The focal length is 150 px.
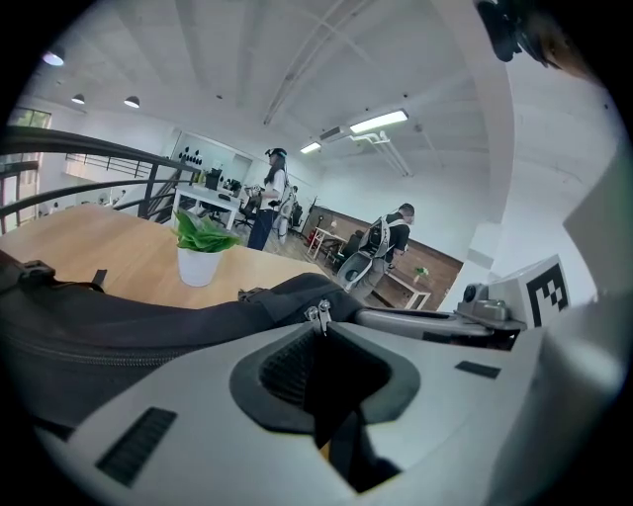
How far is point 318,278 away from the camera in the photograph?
0.556 ft

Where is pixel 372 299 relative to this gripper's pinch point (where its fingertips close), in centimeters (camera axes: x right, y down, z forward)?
(109.6, 90.4, 270.2)

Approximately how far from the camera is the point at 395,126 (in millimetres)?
2138

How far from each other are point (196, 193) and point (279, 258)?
1.81m

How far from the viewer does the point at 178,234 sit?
0.24 meters

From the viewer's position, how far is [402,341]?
6.7 centimetres

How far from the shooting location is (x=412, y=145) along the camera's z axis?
2.35 meters

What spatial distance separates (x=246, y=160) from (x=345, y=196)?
12.976ft

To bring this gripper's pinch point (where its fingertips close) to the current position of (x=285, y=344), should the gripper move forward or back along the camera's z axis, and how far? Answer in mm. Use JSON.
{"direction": "back", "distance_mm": 36}

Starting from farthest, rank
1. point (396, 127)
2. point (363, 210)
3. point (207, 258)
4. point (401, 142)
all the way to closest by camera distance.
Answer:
point (363, 210)
point (401, 142)
point (396, 127)
point (207, 258)

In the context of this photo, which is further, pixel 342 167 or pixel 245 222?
pixel 342 167

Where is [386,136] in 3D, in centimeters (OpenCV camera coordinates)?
(118.4, -198.5, 205.1)

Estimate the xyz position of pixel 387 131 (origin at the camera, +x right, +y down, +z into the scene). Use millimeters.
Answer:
(1418, -2444, 2375)

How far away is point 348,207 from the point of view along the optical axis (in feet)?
13.57

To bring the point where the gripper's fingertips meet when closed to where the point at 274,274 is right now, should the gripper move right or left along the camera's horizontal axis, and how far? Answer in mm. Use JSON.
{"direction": "left", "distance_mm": 162}

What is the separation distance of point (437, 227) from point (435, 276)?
34.44 inches

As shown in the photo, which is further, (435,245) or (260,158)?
(260,158)

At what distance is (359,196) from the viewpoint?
12.770 ft

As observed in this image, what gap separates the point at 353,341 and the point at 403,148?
390.0 centimetres

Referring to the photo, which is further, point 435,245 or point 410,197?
point 410,197

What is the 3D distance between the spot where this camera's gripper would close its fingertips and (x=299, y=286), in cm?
6.0

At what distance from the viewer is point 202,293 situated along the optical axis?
280mm

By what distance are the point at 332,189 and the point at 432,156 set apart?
3181 mm

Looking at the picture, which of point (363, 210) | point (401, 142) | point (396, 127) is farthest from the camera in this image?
point (363, 210)

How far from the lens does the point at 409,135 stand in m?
2.16

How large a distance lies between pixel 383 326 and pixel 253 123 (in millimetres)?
6640

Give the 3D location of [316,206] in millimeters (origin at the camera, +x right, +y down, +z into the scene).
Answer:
(-43, -1734, 5446)
